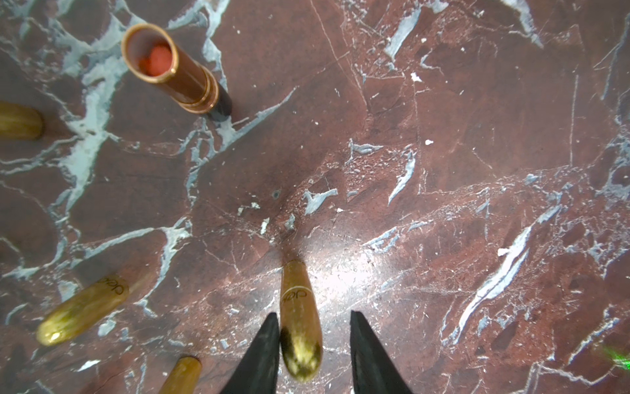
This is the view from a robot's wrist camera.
Prompt: how far past the uncapped lipstick tube at (171, 68) is the spot at (147, 179), depth-wise
Give it in mm.
Response: 63 millimetres

Prompt: I'm trying to tell which is farther from the camera, the spot at (564, 176) or the gold lipstick at (299, 327).
Response: the spot at (564, 176)

Prompt: Say the depth of the spot at (339, 323). Give it in mm.
Response: 161 millimetres

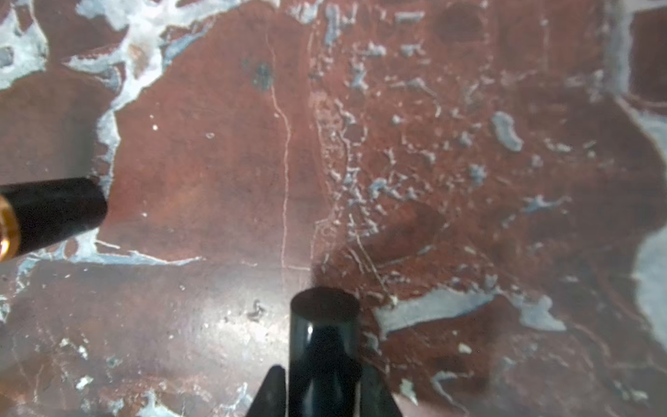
Prompt: Say the depth of the spot at (434, 314). Give it in mm.
Response: 94 millimetres

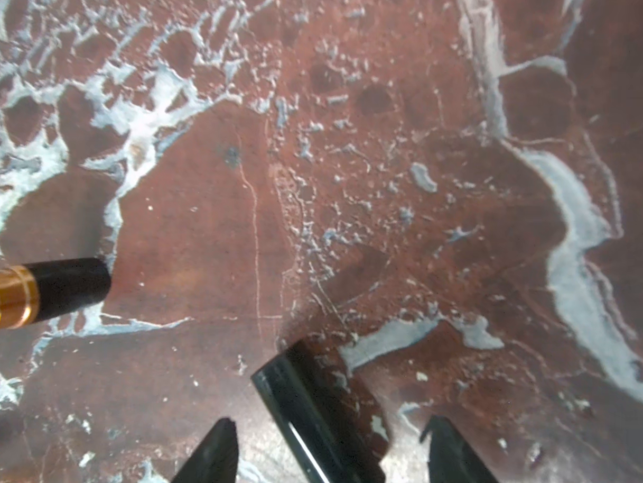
Prompt: Say the depth of the counter at (380, 141). Give it in mm.
Response: 112 millimetres

